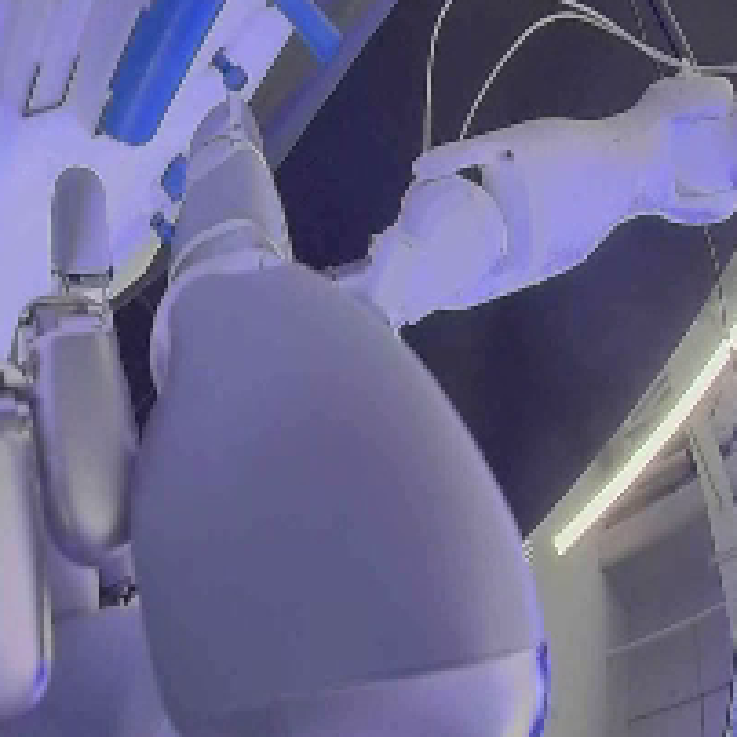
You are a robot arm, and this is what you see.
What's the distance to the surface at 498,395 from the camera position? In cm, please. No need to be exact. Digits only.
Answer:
109
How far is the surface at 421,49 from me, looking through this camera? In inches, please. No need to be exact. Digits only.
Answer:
28
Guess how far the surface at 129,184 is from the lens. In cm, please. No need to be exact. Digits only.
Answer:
25
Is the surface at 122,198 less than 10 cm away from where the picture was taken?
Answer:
Nope
